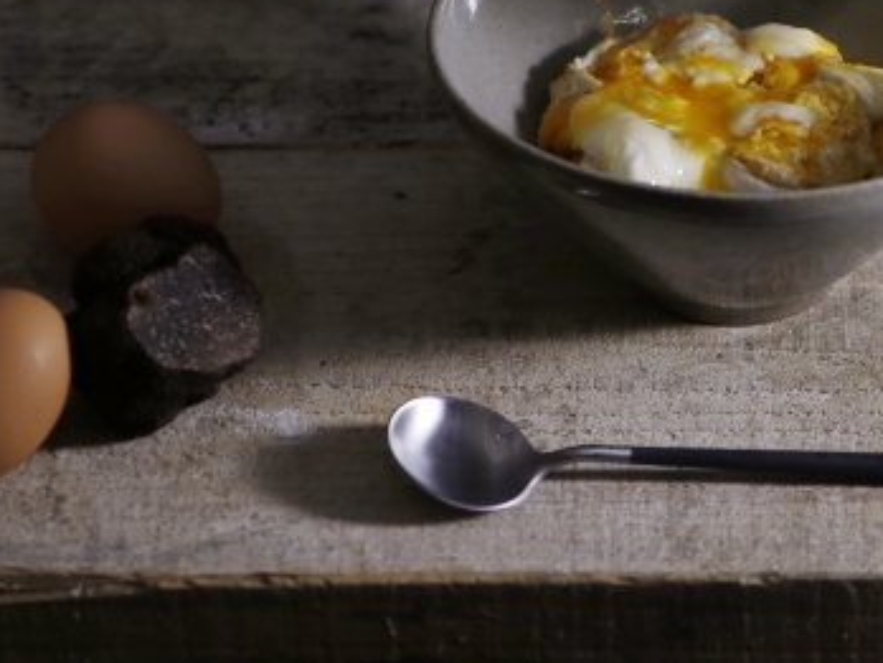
the dark lumpy truffle at (x=161, y=321) width, estimated (inches):
2.1
the brown egg at (x=117, y=171) span across (inches):
1.6
the bowl rim at (x=732, y=196) to the brown egg at (x=117, y=171) straight line (inches):
7.7
